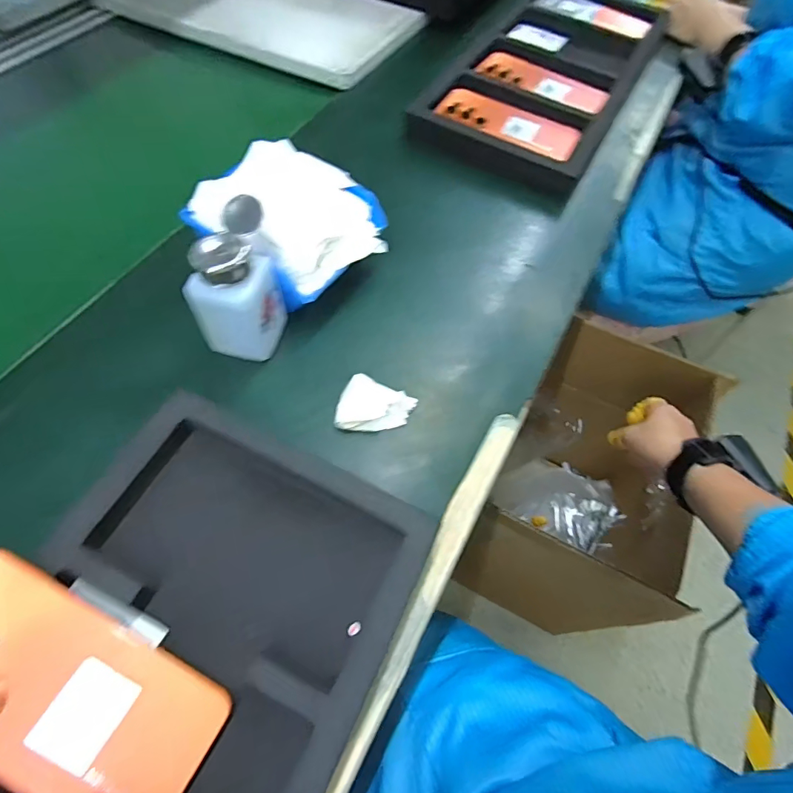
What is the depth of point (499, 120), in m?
0.554
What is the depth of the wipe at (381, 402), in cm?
36.9
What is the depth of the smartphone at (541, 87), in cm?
61.1
